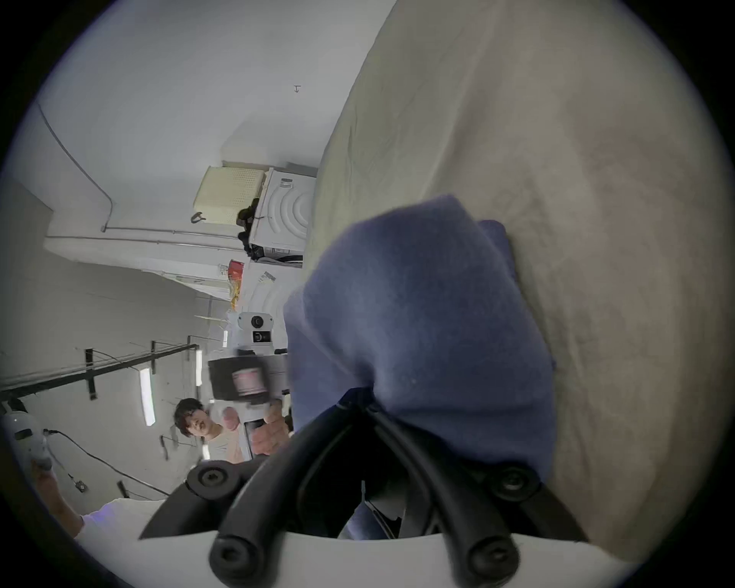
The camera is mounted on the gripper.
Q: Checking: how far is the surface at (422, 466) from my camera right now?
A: 0.051m
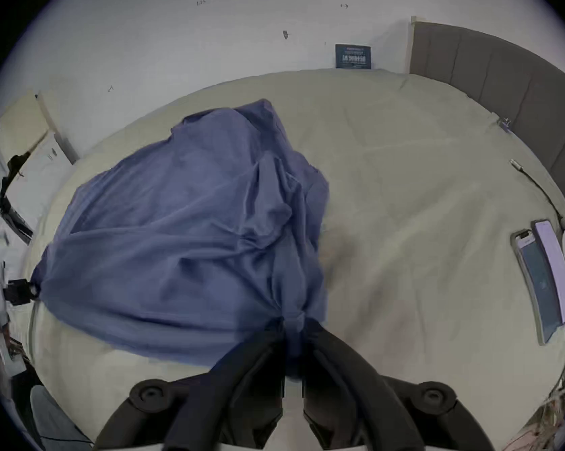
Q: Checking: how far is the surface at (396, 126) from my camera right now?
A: 0.232m
